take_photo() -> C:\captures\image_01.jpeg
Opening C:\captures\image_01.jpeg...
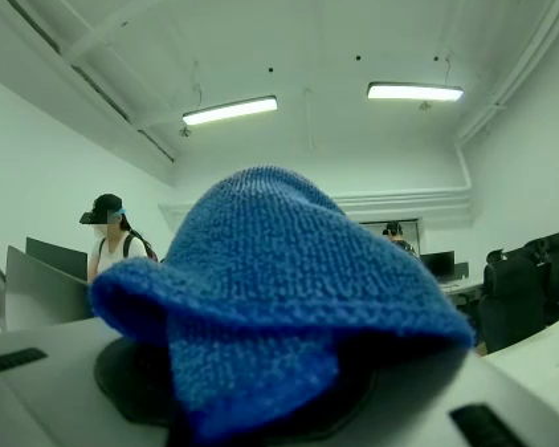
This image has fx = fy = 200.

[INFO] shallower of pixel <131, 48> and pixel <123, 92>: Pixel <131, 48>
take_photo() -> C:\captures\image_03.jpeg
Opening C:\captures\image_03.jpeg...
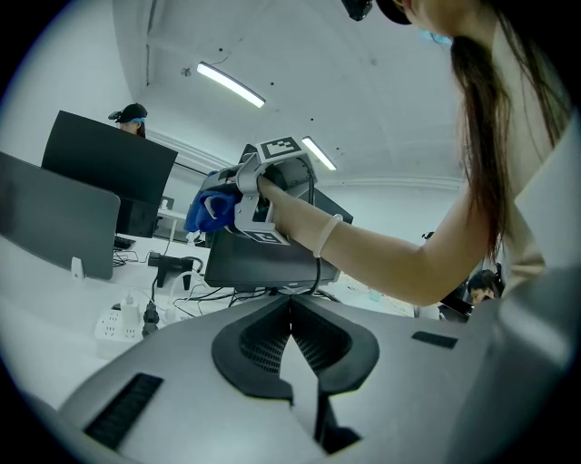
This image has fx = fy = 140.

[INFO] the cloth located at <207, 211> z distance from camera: 0.2 meters
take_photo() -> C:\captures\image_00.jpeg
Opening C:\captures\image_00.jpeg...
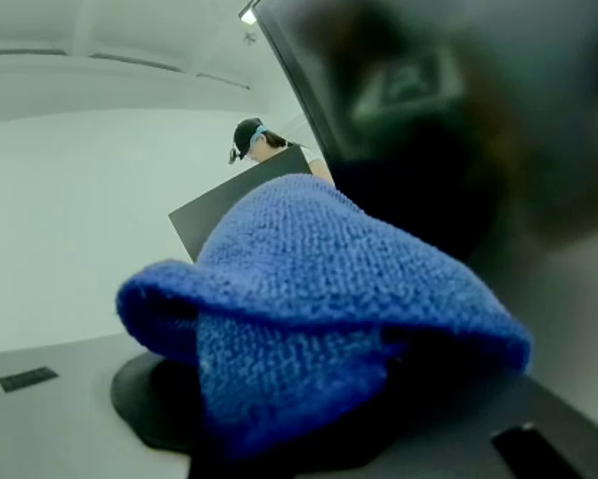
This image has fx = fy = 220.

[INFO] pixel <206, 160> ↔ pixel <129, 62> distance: 1.7 meters
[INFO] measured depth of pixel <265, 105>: 3.2 meters
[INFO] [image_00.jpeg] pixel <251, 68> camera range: 2.8 meters
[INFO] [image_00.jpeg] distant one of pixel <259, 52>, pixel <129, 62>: Pixel <259, 52>
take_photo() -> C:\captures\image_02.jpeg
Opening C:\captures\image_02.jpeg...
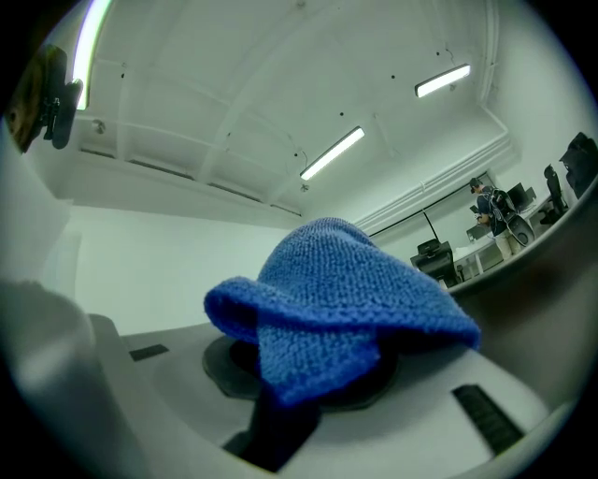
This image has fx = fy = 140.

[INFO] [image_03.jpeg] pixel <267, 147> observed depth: 0.2 meters
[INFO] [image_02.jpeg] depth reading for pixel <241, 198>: 2.8 meters
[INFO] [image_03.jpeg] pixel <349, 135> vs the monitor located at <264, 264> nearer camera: The monitor located at <264, 264>
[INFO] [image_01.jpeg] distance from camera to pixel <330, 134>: 3.1 meters
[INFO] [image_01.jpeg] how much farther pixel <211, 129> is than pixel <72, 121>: 1.5 meters
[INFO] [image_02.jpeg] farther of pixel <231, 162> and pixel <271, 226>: Pixel <271, 226>
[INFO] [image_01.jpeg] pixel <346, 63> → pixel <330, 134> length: 1.2 meters
